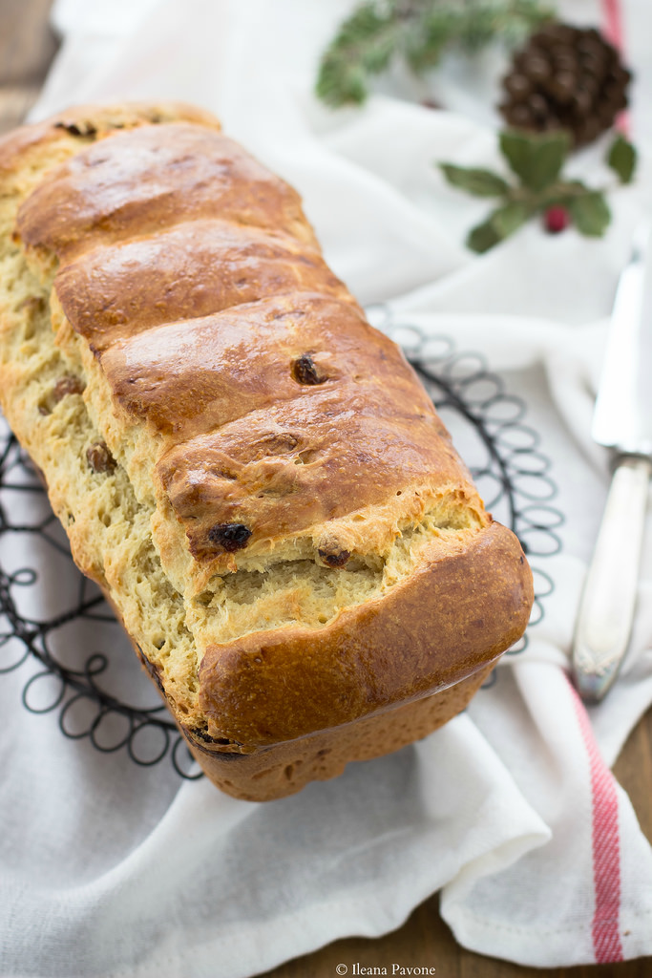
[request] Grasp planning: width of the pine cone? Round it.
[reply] 6 cm
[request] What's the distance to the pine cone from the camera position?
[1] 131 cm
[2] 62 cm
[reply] 2
